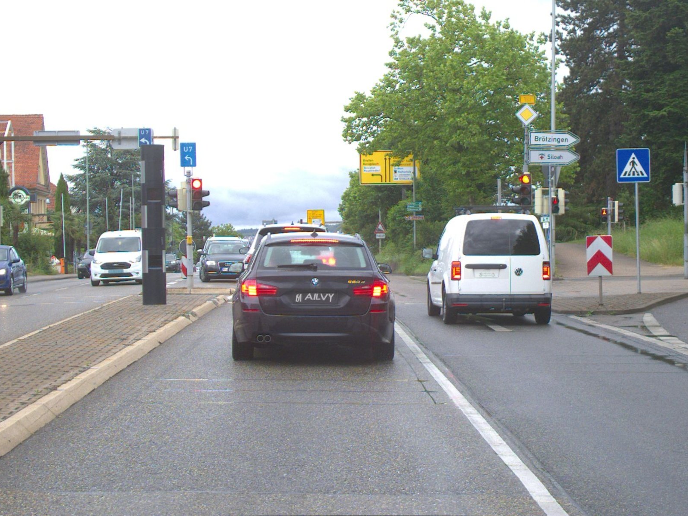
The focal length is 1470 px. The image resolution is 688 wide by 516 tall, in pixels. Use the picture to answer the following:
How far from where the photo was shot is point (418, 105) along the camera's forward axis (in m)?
73.5

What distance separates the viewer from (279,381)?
1448 centimetres

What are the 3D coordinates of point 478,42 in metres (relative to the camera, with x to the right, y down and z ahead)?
(6.59, -10.46, 71.85)

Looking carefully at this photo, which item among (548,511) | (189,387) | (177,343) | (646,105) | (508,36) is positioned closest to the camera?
(548,511)

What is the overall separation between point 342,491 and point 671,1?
72.0m

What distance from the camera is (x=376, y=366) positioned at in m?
16.3

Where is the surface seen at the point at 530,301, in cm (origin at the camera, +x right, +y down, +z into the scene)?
(295, 68, 2326)

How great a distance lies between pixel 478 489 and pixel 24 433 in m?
3.34

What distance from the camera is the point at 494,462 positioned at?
31.5ft

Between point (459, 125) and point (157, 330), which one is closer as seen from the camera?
point (157, 330)

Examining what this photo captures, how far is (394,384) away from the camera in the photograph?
14471 millimetres

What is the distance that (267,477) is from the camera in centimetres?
892

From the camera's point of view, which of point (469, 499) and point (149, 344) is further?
point (149, 344)

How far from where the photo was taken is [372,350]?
16.7m

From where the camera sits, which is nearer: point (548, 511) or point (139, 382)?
point (548, 511)

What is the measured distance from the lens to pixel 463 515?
7.87 metres

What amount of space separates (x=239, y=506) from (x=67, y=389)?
16.4ft

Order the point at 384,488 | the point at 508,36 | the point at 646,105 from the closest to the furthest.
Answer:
the point at 384,488 < the point at 508,36 < the point at 646,105

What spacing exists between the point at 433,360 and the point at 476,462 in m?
7.28

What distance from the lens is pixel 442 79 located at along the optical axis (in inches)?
2723

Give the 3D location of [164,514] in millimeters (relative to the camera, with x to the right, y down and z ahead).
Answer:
(-959, 1358, 7871)

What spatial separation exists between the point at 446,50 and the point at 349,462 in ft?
202

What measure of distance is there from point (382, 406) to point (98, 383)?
267 centimetres
